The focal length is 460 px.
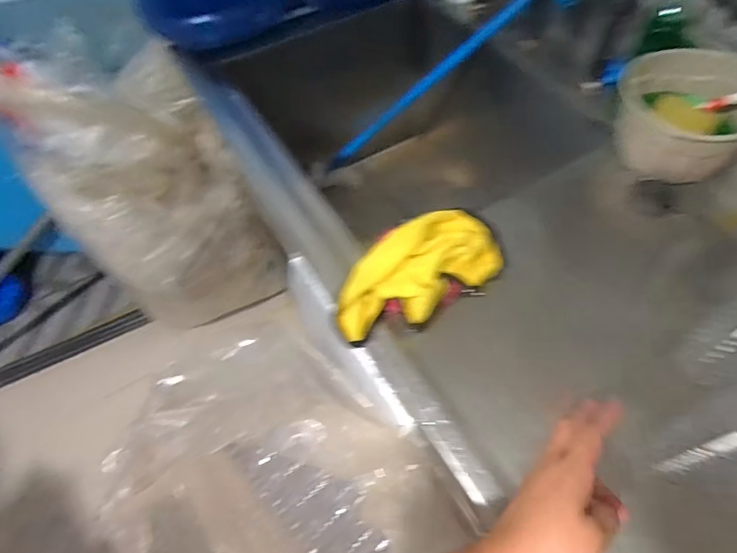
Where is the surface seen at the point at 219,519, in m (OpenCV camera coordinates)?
(-0.226, 0.377, 0.742)

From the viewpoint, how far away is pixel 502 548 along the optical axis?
11.60 inches

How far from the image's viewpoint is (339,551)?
0.89 metres

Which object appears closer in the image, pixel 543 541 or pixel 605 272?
pixel 543 541

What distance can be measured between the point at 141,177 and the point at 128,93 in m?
0.16

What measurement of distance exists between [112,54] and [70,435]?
99.0 cm

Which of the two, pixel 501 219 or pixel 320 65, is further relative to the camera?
pixel 320 65

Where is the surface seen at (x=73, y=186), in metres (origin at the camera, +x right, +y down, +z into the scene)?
(-0.543, -0.167, 0.921)

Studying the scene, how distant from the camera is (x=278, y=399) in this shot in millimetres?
770

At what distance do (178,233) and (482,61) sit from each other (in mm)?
737

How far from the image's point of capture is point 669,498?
1.309 feet

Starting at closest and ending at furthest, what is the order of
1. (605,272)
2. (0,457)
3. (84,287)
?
(605,272)
(0,457)
(84,287)

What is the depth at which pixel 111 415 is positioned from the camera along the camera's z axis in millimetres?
1380

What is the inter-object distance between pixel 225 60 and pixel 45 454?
114.9 cm

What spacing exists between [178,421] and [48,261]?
1.20 meters

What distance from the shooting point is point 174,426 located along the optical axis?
68.8 cm

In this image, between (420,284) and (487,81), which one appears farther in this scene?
(487,81)

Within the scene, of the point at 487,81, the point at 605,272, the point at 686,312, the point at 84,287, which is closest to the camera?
the point at 686,312

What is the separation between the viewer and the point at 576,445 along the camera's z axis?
31.7cm

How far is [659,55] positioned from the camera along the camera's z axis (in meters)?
0.56

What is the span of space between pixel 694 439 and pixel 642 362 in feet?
0.31

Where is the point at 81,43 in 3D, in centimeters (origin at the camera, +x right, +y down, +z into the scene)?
(-51.3, -42.1, 89.2)

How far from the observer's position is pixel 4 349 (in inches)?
57.81
